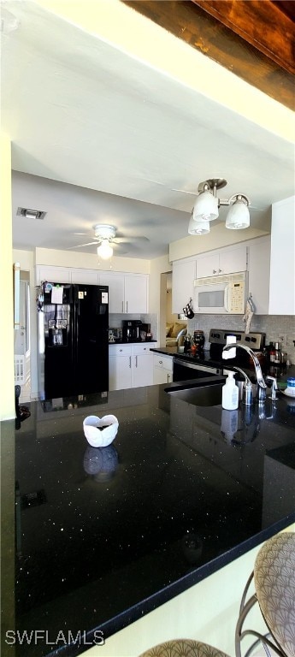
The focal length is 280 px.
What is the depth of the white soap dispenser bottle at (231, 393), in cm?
138.6
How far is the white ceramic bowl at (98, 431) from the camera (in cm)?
96.9
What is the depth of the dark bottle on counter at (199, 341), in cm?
355.1
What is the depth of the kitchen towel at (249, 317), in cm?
264.1
